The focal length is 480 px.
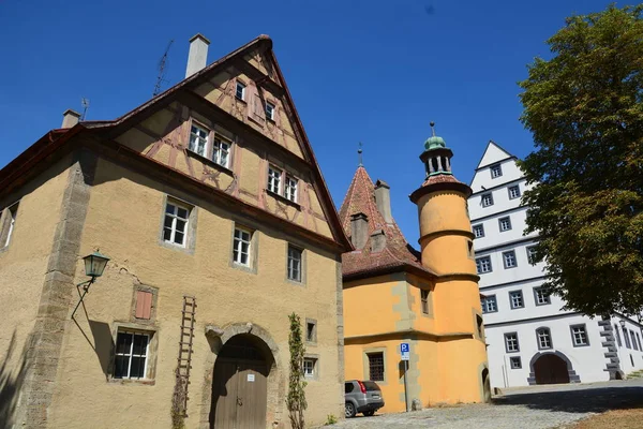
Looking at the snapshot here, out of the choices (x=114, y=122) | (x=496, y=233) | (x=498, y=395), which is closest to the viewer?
(x=114, y=122)

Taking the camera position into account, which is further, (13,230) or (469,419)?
(469,419)

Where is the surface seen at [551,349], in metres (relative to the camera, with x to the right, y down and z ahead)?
(15.84, 9.27, 33.09)

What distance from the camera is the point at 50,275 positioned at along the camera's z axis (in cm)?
895

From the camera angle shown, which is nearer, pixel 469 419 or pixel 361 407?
pixel 469 419

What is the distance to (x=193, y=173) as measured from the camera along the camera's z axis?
480 inches

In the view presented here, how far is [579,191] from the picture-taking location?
1537 centimetres

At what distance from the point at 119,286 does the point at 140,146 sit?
334cm

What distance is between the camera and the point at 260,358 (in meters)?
13.2

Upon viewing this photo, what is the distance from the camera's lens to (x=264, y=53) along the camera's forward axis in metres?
16.1

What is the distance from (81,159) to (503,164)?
115 feet

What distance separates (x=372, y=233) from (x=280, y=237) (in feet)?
32.9

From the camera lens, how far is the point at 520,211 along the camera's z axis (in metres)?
36.7

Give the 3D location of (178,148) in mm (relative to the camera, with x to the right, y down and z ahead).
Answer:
(-3603, -1660, 12094)

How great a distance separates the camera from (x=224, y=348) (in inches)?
481

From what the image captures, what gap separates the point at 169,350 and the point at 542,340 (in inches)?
1200

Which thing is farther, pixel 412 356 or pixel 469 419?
pixel 412 356

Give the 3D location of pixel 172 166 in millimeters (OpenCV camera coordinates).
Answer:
(-3631, -1158, 11664)

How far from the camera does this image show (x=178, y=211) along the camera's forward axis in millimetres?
11836

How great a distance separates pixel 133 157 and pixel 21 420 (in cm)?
558

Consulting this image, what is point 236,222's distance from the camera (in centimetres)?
1313

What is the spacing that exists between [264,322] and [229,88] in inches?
269

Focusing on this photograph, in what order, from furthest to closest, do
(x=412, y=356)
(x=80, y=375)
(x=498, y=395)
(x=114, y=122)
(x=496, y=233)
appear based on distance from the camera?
(x=496, y=233) → (x=498, y=395) → (x=412, y=356) → (x=114, y=122) → (x=80, y=375)
